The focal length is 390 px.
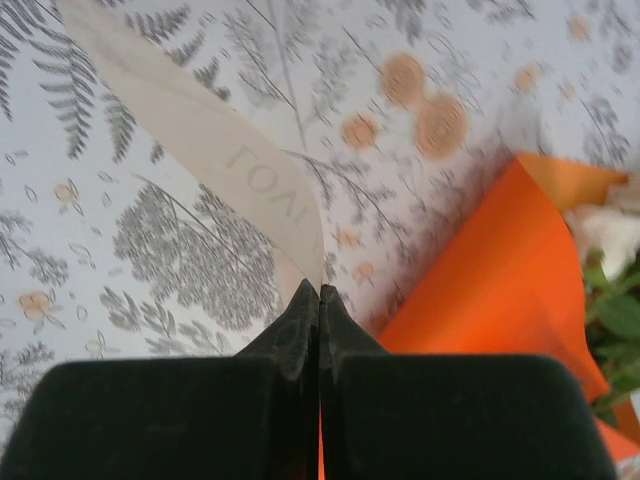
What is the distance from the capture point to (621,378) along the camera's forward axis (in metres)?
0.331

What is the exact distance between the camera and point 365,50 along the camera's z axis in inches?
8.56

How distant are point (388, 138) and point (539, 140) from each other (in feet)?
0.392

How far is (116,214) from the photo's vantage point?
0.688 ft

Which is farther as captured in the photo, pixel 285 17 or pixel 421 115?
pixel 421 115

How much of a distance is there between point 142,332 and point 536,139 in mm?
294

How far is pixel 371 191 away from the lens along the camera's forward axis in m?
0.250

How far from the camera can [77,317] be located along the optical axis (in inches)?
8.79

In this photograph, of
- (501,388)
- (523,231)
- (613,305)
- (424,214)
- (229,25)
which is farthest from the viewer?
(613,305)

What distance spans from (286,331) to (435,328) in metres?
0.163

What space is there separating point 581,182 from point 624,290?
0.090 metres

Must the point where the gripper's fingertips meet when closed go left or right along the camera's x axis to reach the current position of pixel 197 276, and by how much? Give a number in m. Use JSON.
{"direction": "left", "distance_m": 0.073}

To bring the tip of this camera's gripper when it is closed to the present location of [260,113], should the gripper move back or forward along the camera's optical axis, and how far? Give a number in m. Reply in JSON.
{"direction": "forward", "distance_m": 0.064}

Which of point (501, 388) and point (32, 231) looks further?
point (32, 231)

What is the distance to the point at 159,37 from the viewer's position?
186 millimetres

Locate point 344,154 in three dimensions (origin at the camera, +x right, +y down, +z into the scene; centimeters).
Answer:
(1.7, -5.2, 23.6)

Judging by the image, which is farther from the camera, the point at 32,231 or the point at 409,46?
the point at 409,46

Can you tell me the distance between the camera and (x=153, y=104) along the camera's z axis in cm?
19.5

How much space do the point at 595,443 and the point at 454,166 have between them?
0.253m

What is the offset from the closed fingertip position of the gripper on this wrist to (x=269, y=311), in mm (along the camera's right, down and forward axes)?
(-32, 28, 111)

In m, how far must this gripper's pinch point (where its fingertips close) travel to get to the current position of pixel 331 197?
0.105

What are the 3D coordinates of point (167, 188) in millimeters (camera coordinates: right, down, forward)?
(-81, -28, 213)

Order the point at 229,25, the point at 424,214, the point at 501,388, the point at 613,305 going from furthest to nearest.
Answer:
1. the point at 613,305
2. the point at 424,214
3. the point at 229,25
4. the point at 501,388

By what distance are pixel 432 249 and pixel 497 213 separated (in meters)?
0.060

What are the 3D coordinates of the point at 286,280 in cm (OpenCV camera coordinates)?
(-1.9, 2.6, 25.5)

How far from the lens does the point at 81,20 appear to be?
0.175 meters

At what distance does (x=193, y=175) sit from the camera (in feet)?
0.702
